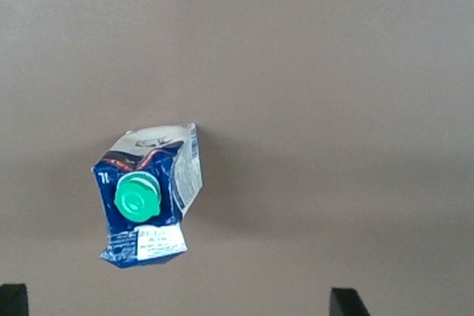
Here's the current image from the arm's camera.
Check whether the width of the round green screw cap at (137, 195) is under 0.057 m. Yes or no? yes
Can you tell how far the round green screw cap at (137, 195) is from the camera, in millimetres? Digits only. 369
